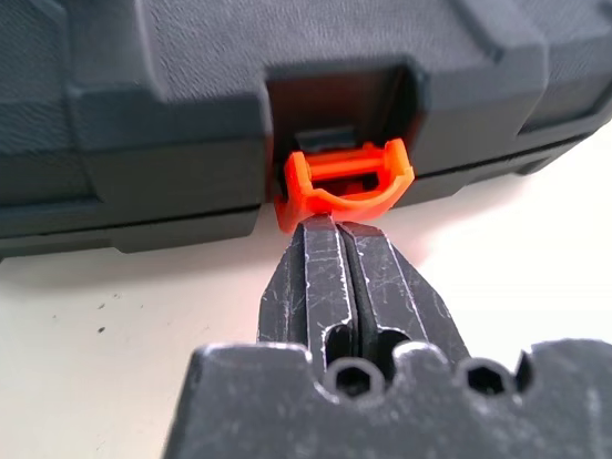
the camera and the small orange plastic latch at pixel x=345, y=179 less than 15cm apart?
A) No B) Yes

B) Yes

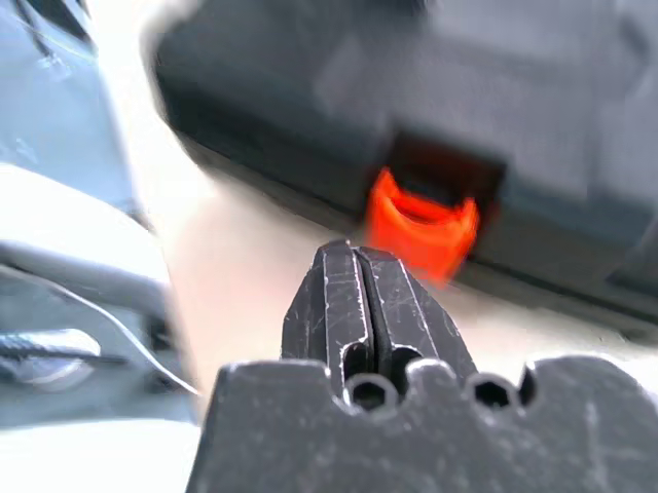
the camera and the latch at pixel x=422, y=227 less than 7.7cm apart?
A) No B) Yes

A) No

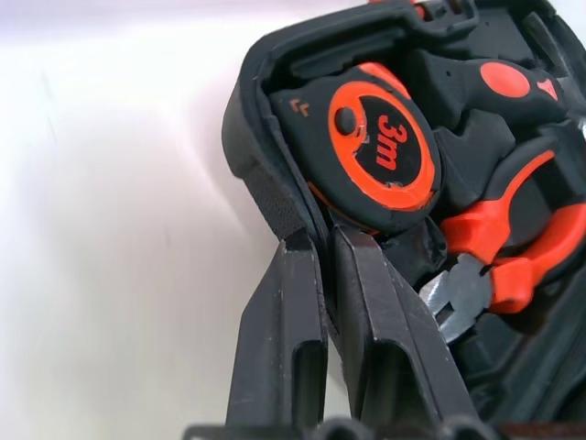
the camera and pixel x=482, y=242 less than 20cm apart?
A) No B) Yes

B) Yes

